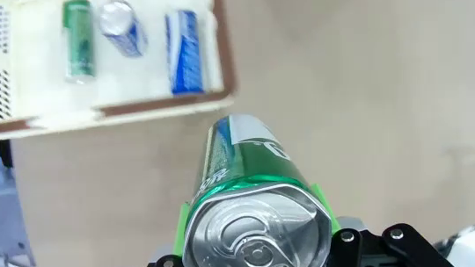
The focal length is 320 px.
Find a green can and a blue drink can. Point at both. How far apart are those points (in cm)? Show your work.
Green can: at (77, 14), depth ≈ 46.0 cm
Blue drink can: at (183, 45), depth ≈ 47.4 cm
Difference in the image plane ≈ 18.5 cm
Depth difference = 47.4 - 46.0 = 1.4 cm
Distance = sqrt(difference in the image plane^2 + depth difference^2) = sqrt(18.5^2 + 1.4^2) = 18.6 cm
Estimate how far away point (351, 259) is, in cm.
9.3
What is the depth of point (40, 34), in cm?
48.2
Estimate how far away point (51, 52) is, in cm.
48.3
